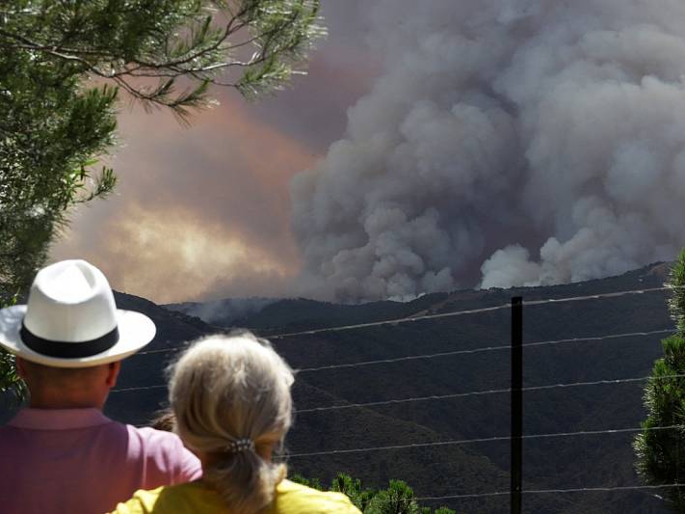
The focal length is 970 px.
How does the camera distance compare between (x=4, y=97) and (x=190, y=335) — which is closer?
(x=4, y=97)

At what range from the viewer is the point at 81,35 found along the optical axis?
4719 mm

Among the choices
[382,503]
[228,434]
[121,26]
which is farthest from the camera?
[382,503]

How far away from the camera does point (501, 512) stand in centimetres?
5330

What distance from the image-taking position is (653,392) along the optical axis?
9.40 metres

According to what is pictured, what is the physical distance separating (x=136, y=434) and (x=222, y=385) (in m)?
0.36

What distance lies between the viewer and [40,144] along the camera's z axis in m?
4.95

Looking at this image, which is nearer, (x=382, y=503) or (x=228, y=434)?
(x=228, y=434)

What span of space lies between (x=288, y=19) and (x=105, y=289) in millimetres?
3932

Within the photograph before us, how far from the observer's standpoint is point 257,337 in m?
1.57

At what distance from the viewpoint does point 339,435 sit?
49.9m

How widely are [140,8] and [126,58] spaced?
0.26 m

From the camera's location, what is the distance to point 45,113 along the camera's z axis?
16.4 ft

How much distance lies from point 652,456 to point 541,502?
51.8m

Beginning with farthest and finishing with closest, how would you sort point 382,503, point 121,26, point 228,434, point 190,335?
point 190,335 > point 382,503 > point 121,26 > point 228,434

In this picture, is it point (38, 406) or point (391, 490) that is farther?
point (391, 490)

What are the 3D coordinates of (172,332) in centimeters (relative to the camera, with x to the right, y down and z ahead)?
(-1118, 495, 6385)

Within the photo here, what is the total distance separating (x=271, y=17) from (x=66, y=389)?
4063 millimetres

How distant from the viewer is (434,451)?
157 ft

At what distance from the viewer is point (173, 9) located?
195 inches

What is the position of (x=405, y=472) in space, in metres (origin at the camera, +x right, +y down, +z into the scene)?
(2.88, 9.87, 44.51)

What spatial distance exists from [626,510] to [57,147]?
52.7 meters

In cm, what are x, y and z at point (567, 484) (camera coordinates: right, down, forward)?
(1527, 1540, 6566)
